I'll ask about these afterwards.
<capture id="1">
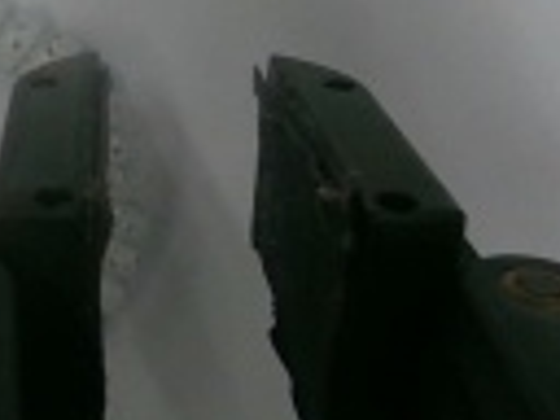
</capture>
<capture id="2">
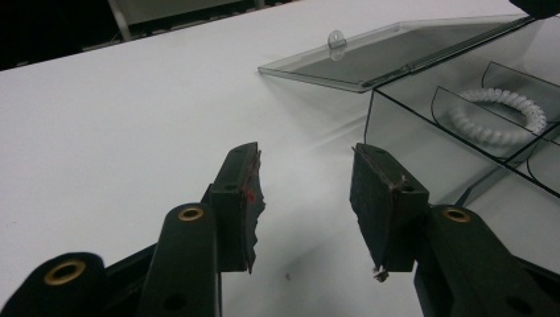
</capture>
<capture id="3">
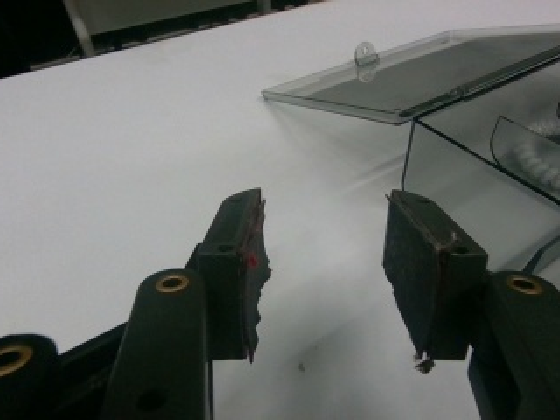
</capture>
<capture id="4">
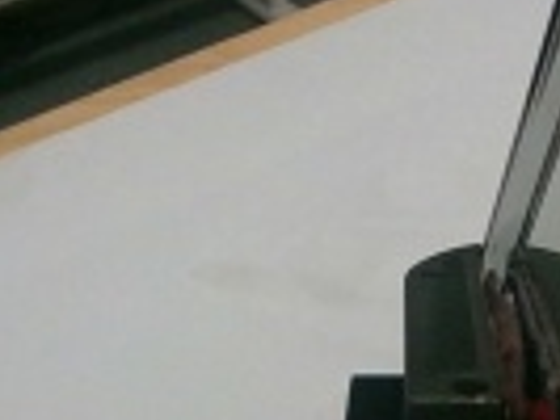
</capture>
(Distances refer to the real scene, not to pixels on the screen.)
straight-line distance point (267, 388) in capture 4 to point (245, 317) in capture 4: 3.1 cm.
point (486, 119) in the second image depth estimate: 18.9 cm.
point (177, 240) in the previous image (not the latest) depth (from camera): 16.7 cm.
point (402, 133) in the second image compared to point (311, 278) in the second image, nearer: Point (311, 278) in the second image.
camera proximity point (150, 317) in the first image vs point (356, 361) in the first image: Point (356, 361) in the first image.
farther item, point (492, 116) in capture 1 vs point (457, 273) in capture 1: Point (492, 116) in capture 1.
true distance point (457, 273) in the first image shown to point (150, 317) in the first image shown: 6.8 cm.
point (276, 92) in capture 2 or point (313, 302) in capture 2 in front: Point (313, 302) in capture 2.
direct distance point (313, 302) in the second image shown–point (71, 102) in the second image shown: 23.6 cm.
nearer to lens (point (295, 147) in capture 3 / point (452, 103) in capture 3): Point (452, 103) in capture 3.
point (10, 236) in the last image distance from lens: 32.8 cm.
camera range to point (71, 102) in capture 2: 22.8 cm.
